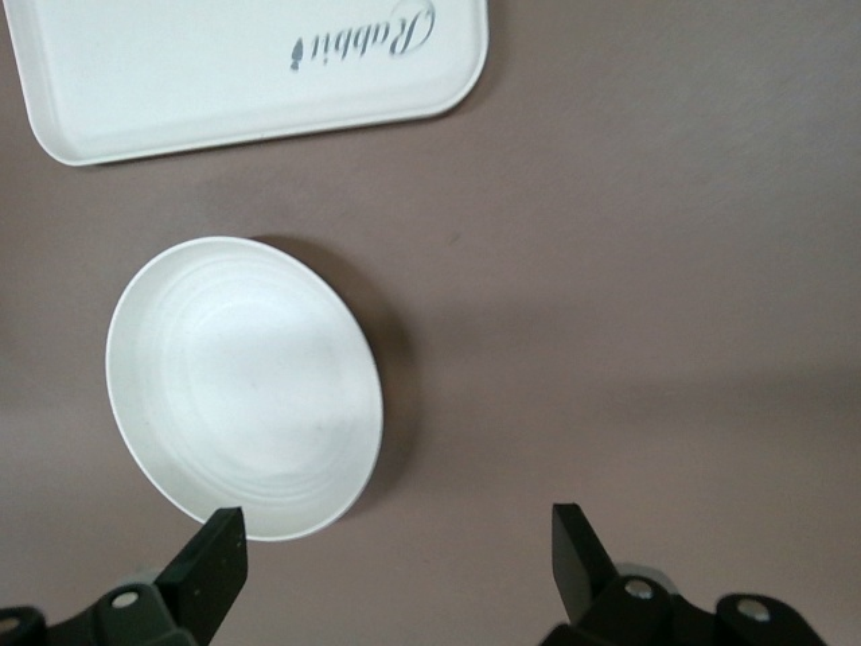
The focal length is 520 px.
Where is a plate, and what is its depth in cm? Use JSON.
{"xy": [242, 382], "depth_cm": 34.5}
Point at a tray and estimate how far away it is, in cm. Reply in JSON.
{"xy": [242, 69], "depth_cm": 30.0}
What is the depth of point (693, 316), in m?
0.267
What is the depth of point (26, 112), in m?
0.350
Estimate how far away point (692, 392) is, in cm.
27.4
